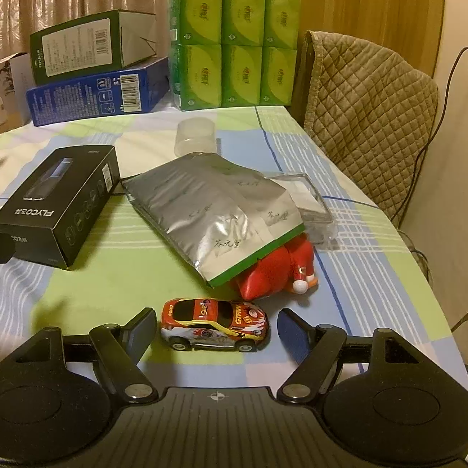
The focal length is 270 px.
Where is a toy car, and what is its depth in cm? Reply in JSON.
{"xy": [208, 324], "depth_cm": 14.6}
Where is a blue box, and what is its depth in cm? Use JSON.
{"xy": [132, 90], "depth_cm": 41.2}
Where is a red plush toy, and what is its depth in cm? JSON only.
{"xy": [286, 269], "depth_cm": 16.3}
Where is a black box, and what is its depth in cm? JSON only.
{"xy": [50, 215], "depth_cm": 17.7}
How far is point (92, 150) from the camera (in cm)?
24.2
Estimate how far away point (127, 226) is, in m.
0.232
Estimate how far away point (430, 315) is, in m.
0.167
